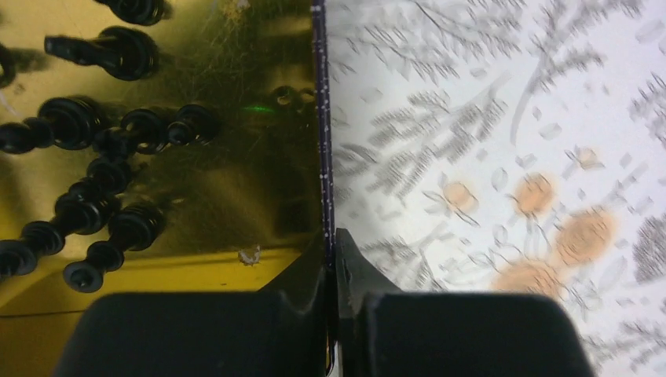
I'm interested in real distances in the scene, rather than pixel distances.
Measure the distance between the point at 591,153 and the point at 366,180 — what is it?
108mm

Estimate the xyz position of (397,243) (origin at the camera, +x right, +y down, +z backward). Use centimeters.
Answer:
(3.0, 2.5, -16.7)

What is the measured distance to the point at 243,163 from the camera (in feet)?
0.489

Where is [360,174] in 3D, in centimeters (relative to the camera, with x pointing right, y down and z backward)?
(1.1, -0.8, -15.6)

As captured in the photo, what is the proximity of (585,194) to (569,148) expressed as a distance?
1.04 inches

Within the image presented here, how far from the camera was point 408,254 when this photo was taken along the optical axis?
169 millimetres

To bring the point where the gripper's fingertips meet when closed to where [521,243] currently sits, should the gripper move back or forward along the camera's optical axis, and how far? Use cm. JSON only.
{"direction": "forward", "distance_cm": 2.2}

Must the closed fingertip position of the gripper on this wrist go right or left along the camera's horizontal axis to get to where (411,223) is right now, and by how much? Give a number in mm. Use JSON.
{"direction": "right", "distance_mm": 37}

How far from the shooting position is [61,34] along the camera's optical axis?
0.128m

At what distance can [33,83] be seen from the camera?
13.3cm

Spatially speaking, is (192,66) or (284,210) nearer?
(192,66)

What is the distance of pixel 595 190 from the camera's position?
0.165 m

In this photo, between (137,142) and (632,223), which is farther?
(632,223)

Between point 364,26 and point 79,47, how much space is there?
10.7cm

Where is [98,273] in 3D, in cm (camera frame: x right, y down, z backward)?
(-10.4, 3.5, -14.7)

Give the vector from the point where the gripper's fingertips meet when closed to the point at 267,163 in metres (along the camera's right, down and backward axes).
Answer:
(-0.030, -0.031, -0.001)

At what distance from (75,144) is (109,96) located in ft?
0.078

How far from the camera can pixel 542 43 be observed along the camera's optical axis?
14.3 cm

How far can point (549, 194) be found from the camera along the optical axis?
0.164 m

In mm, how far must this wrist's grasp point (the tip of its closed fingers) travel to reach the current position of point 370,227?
22

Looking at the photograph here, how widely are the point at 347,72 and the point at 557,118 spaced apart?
0.098m

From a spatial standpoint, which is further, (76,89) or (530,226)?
(530,226)

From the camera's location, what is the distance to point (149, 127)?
140 mm

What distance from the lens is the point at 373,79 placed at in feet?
0.471

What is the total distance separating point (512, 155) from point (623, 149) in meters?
0.055
